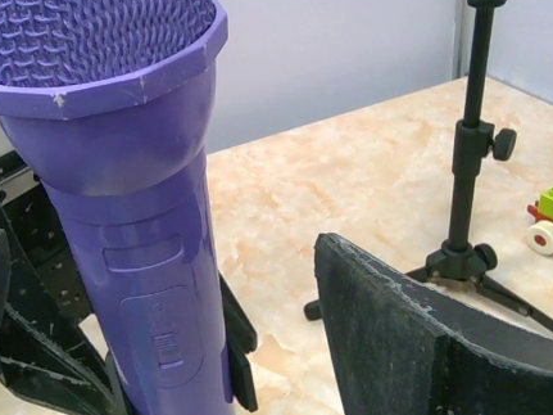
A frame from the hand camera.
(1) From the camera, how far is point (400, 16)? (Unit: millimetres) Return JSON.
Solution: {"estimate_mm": 793}
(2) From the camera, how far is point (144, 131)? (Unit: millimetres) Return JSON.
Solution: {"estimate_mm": 119}
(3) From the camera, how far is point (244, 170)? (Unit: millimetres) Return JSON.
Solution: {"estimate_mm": 675}
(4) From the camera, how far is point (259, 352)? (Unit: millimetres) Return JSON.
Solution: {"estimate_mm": 454}
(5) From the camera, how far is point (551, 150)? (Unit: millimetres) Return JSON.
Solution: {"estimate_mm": 655}
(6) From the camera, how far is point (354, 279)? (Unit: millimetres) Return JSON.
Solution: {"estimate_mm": 125}
